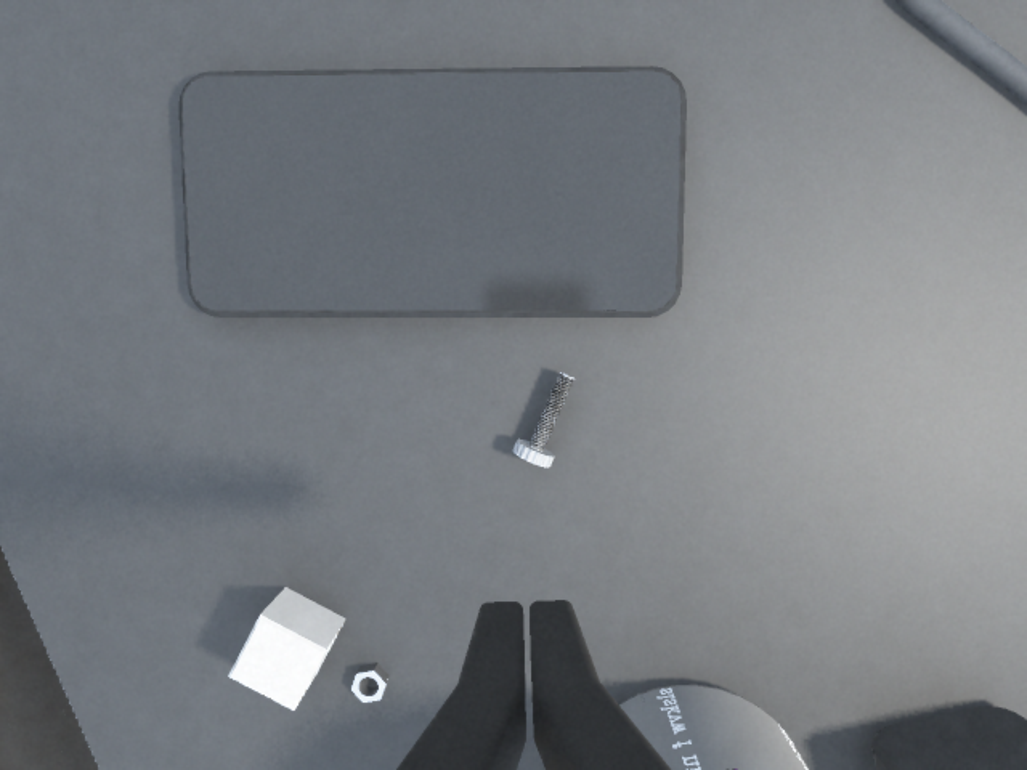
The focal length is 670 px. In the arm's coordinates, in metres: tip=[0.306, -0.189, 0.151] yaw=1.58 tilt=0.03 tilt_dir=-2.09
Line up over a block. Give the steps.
Block: at (286, 648)
Where the gripper would land: (530, 501)
Error right in the picture ≈ -0.069 m
Error up in the picture ≈ -0.035 m
Picture right, in the arm's axes = (cos(yaw), sin(yaw)) = (cos(1.58), sin(1.58)) = (-0.009, 1.000)
Picture up, in the arm's axes = (-sin(yaw), cos(yaw)) = (-1.000, -0.009)
Move = error right · picture right + error up · picture up = -0.069 · (-0.009, 1.000) + (-0.035) · (-1.000, -0.009) = (0.036, -0.069) m
New position = tip + move = (0.306, -0.189) + (0.036, -0.069) = (0.342, -0.258) m
Distance to move = √(0.036² + (-0.069)²) = 0.078 m
Already lined up (within 0.02 m)? 0.078 ≥ 0.02, so no
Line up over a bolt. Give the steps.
Bolt: at (544, 425)
Where the gripper would land: (530, 501)
Error right in the picture ≈ 0.005 m
Error up in the picture ≈ 0.024 m
Picture right, in the arm's axes = (cos(yaw), sin(yaw)) = (cos(1.58), sin(1.58)) = (-0.009, 1.000)
Picture up, in the arm's axes = (-sin(yaw), cos(yaw)) = (-1.000, -0.009)
Move = error right · picture right + error up · picture up = 0.005 · (-0.009, 1.000) + 0.024 · (-1.000, -0.009) = (-0.024, 0.005) m
New position = tip + move = (0.306, -0.189) + (-0.024, 0.005) = (0.282, -0.184) m
Distance to move = √((-0.024)² + 0.005²) = 0.025 m
Already lined up (within 0.02 m)? 0.025 ≥ 0.02, so no
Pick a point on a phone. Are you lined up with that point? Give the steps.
Phone: at (434, 191)
Where the gripper would land: (530, 501)
Error right in the picture ≈ -0.024 m
Error up in the picture ≈ 0.091 m
Picture right, in the arm's axes = (cos(yaw), sin(yaw)) = (cos(1.58), sin(1.58)) = (-0.009, 1.000)
Picture up, in the arm's axes = (-sin(yaw), cos(yaw)) = (-1.000, -0.009)
Move = error right · picture right + error up · picture up = -0.024 · (-0.009, 1.000) + 0.091 · (-1.000, -0.009) = (-0.091, -0.025) m
New position = tip + move = (0.306, -0.189) + (-0.091, -0.025) = (0.215, -0.214) m
Distance to move = √((-0.091)² + (-0.025)²) = 0.094 m
Lined up (within 0.02 m)? 0.094 ≥ 0.02, so no
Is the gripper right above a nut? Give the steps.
Nut: at (366, 690)
Where the gripper would land: (530, 501)
Error right in the picture ≈ -0.053 m
Error up in the picture ≈ -0.060 m
Picture right, in the arm's axes = (cos(yaw), sin(yaw)) = (cos(1.58), sin(1.58)) = (-0.009, 1.000)
Picture up, in the arm's axes = (-sin(yaw), cos(yaw)) = (-1.000, -0.009)
Move = error right · picture right + error up · picture up = -0.053 · (-0.009, 1.000) + (-0.060) · (-1.000, -0.009) = (0.060, -0.052) m
New position = tip + move = (0.306, -0.189) + (0.060, -0.052) = (0.366, -0.241) m
Distance to move = √(0.060² + (-0.052)²) = 0.079 m
Lined up (within 0.02 m)? 0.079 ≥ 0.02, so no
